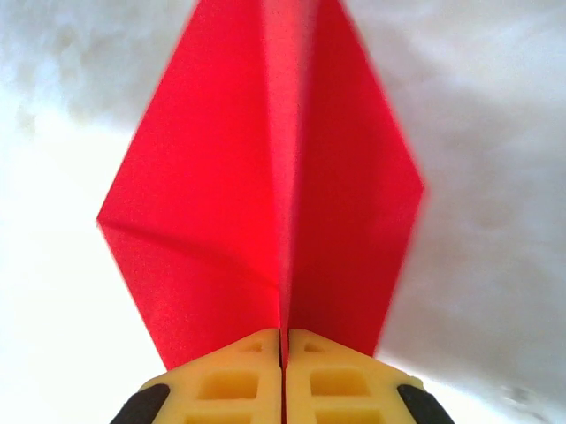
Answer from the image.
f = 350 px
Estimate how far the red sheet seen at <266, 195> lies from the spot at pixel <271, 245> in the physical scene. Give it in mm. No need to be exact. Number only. 18
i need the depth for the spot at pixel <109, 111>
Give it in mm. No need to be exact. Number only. 172
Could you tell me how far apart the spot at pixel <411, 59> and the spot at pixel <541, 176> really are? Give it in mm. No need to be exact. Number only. 53
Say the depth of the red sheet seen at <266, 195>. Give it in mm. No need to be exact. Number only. 129
